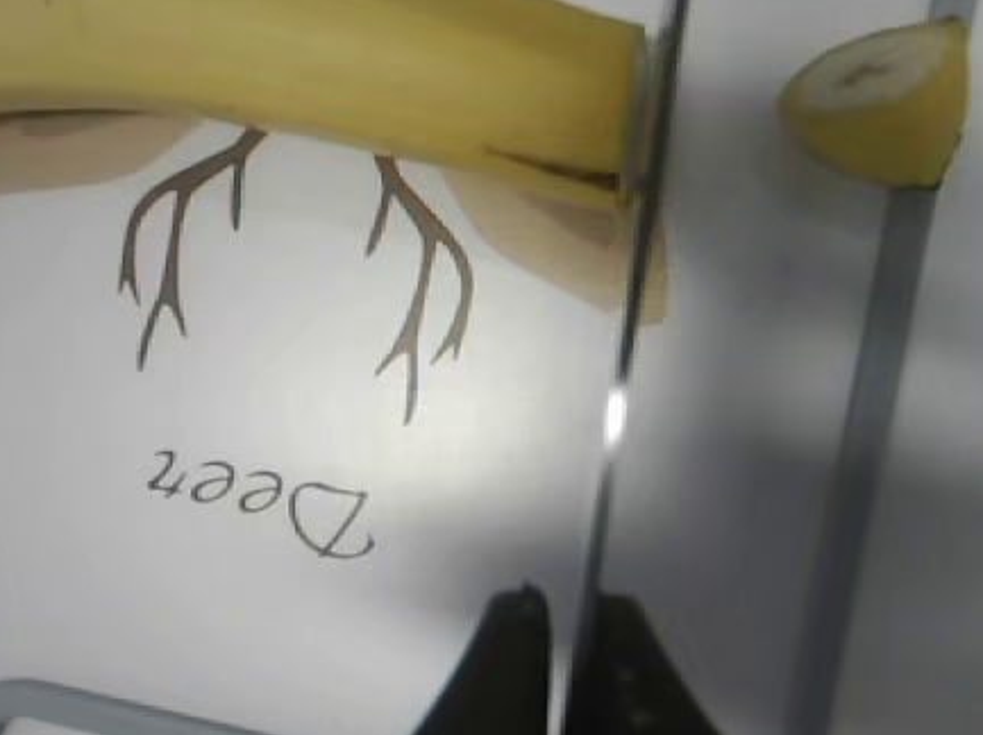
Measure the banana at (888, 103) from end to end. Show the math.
True span ≈ 3.1 cm
Edge pixels: (779, 103), (965, 103)
Span in the image = 965 − 779 = 186 px
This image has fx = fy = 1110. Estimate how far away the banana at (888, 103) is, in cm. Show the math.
Depth = focal length × true span ÷ span in the image = 1110 × 3.1 ÷ 186 = 18.5 cm
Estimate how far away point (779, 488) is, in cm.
21.0
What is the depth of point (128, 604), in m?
0.223
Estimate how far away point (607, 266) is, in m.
0.210
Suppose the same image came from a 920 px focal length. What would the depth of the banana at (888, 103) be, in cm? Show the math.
Depth = focal length × true span ÷ span in the image = 920 × 3.1 ÷ 186 = 15.3 cm
